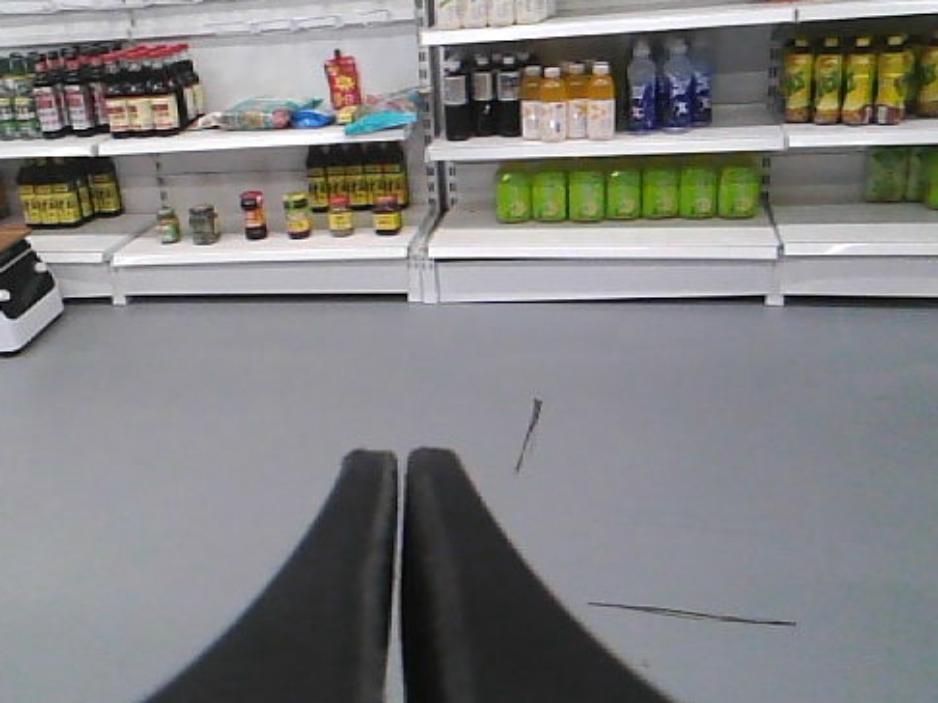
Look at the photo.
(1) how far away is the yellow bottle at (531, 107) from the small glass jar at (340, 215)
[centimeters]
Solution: 63.3cm
